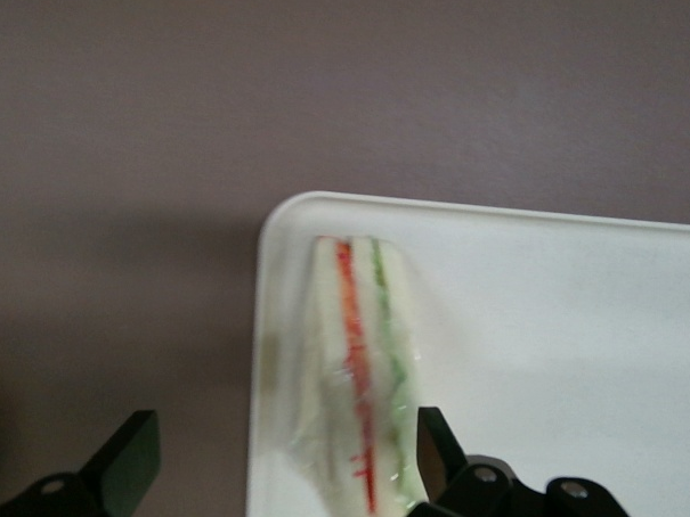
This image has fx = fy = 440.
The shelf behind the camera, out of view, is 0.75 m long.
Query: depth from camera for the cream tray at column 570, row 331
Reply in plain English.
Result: Roughly 266 mm from the viewpoint.
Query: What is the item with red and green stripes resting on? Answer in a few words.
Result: The white tray
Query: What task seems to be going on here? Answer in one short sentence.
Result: A gripper seems to be picking up or placing a wrapped sandwich.
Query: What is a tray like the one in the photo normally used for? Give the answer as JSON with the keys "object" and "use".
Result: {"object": "tray", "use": "holding or carrying items"}
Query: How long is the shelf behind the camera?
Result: 0.75 m
